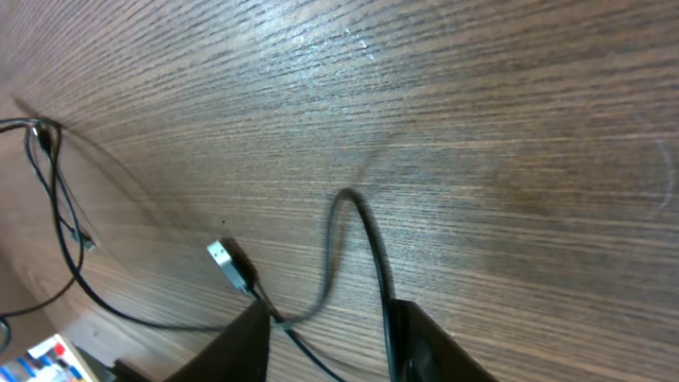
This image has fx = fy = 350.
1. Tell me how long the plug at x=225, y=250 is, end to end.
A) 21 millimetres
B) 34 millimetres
B) 34 millimetres
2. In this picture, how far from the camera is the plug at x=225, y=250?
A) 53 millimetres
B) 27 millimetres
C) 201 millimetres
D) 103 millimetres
C) 201 millimetres
